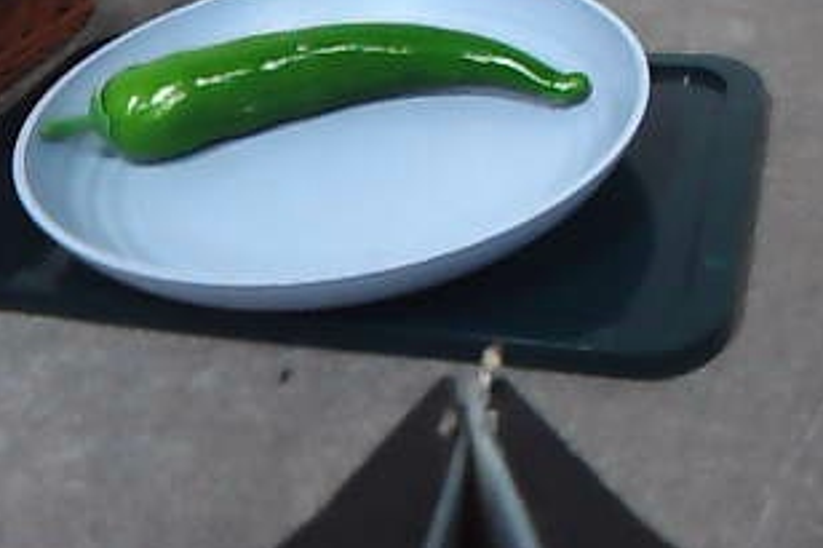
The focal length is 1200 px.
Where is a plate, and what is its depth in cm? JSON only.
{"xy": [380, 199], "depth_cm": 37.3}
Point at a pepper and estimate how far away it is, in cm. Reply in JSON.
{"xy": [185, 100], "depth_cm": 39.1}
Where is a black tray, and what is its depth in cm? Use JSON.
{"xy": [629, 287], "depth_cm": 32.8}
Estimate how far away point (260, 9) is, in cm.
44.4
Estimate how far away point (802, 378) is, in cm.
30.0
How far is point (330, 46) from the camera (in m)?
0.407
